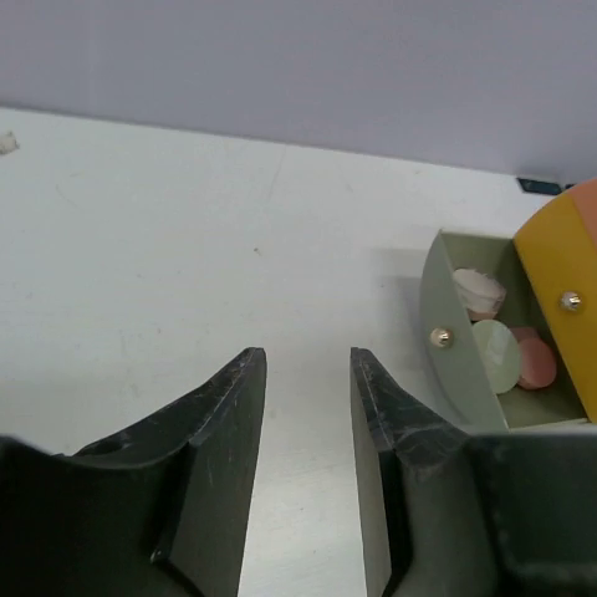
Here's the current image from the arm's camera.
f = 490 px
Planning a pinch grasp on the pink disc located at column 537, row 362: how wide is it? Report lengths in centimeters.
3.5
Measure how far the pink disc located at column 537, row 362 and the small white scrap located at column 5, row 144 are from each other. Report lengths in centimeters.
57.1
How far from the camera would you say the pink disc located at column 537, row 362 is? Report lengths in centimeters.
49.9
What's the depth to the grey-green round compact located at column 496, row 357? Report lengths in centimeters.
49.5
